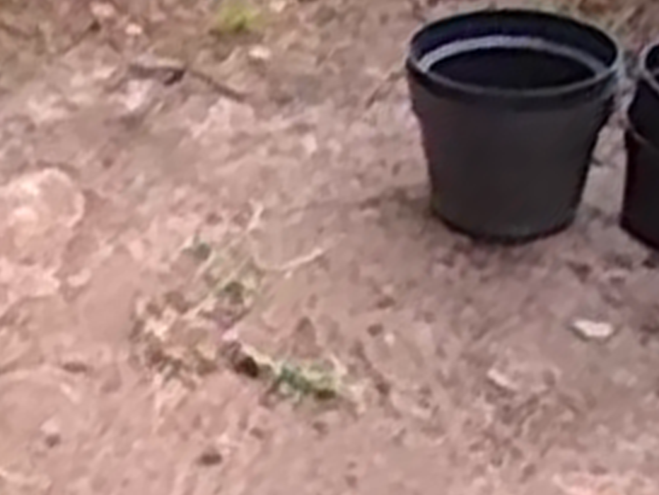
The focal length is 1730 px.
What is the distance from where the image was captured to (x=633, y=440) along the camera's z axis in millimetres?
1257

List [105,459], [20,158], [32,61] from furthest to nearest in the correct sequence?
[32,61] → [20,158] → [105,459]

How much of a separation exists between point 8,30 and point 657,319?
2.649 ft

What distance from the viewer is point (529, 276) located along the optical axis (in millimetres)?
1449

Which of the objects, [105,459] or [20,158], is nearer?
[105,459]

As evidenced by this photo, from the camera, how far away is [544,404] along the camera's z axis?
129.7cm

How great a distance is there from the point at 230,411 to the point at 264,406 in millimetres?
26

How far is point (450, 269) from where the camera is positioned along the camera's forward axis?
57.60 inches

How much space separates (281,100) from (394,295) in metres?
0.413

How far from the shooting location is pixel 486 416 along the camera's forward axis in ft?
4.219

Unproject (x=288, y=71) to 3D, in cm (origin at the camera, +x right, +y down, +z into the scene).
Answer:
(-4.3, -18.7, 185.1)

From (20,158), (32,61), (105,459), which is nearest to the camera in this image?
(105,459)

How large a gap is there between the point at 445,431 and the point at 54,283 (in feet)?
1.209

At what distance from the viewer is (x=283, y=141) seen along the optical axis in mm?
1699

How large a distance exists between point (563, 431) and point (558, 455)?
0.102ft

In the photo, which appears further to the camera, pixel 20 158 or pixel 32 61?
pixel 32 61

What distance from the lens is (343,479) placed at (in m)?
1.225

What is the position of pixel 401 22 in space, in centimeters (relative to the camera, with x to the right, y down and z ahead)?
(8.2, -25.0, 194.3)

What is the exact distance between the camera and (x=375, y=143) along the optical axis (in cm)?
166.8

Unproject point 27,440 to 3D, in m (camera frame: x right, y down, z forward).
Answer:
(-0.217, 0.139, 1.248)

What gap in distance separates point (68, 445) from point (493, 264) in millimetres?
410

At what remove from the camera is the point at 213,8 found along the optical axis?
2.008 metres
